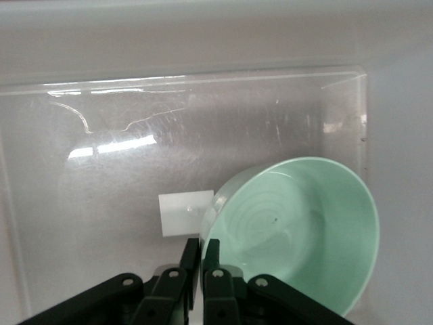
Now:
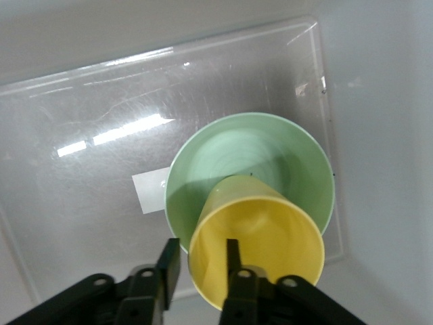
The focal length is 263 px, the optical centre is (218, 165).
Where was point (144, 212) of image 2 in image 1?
[164, 235]
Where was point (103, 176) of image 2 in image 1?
[128, 190]
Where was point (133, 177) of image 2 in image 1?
[160, 196]
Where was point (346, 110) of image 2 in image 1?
[385, 160]
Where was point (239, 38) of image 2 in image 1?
[290, 75]
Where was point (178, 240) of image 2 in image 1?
on the gripper
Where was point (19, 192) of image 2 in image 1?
[37, 195]
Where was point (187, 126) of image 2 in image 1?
[224, 153]
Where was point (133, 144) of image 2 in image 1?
[166, 163]
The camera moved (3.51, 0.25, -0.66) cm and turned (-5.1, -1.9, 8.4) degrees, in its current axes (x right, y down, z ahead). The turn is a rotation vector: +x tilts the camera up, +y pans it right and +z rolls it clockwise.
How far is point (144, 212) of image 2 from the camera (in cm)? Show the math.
Same point in image 1: (164, 235)
Lens distortion: small
Corrected for the turn = (164, 235) rotated by (5.1, 1.9, -8.4) degrees = (183, 216)
Shift in x = 183 - 144 = 39 px
Pixels from centre = 183 - 218 = -35 px
Depth = (focal length × move right - pixels from centre × move ahead) / shift = (263 × 3.51 - (-35) × (-0.66)) / 39 = (923.13 - 23.1) / 39 = 900.03 / 39 = 23.1 cm
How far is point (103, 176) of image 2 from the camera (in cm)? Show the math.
Same point in image 1: (128, 190)
Lens distortion: small
Corrected for the turn = (128, 190) rotated by (5.1, 1.9, -8.4) degrees = (141, 178)
Shift in x = 141 - 103 = 38 px
Pixels from centre = 141 - 218 = -77 px
Depth = (focal length × move right - pixels from centre × move ahead) / shift = (263 × 3.51 - (-77) × (-0.66)) / 38 = (923.13 - 50.82) / 38 = 872.31 / 38 = 23.0 cm
